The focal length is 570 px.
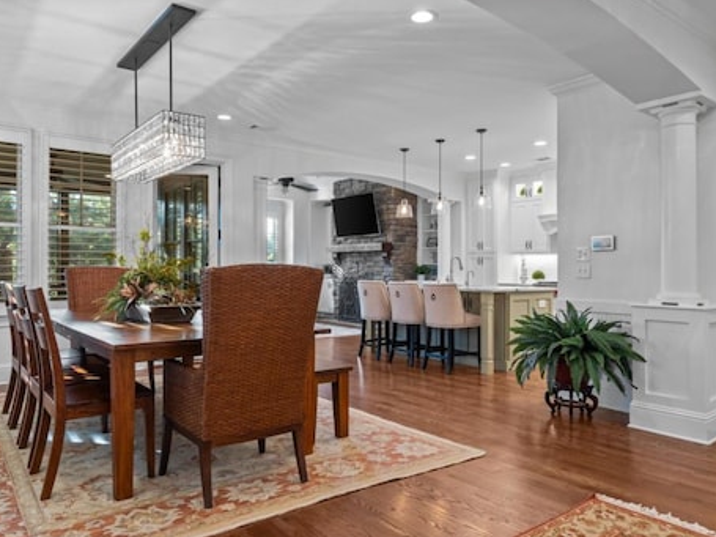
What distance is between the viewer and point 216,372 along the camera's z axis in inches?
98.0

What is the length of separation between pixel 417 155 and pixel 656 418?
498 cm

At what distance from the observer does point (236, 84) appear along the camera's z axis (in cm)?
473

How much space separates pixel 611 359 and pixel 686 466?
2.79 ft

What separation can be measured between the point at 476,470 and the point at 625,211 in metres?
2.32

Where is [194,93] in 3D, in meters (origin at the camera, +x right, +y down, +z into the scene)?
(-1.45, -1.55, 4.97)

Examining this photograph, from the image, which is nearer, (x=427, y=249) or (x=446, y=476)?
(x=446, y=476)

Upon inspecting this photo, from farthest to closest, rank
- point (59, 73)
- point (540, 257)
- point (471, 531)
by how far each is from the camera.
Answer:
point (540, 257), point (59, 73), point (471, 531)

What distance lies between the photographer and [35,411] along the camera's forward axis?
350cm

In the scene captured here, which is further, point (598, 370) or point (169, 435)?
point (598, 370)

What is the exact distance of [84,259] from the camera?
5.59 metres

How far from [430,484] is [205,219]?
14.8 feet

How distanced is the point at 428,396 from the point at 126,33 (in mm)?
3497

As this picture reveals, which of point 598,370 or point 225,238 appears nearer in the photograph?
point 598,370

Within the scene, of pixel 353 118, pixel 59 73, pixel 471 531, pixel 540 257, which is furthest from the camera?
pixel 540 257

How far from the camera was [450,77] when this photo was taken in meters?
4.58

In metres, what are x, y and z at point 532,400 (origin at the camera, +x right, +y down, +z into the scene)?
(1.39, 1.04, 4.60)

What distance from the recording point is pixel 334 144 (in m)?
7.13

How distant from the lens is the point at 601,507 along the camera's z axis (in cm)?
256

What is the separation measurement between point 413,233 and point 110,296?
25.3 feet

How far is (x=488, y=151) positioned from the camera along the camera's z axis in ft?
25.0

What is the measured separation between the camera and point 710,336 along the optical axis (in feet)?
12.0

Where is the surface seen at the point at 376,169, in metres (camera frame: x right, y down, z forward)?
(0.27, -1.43, 8.17)
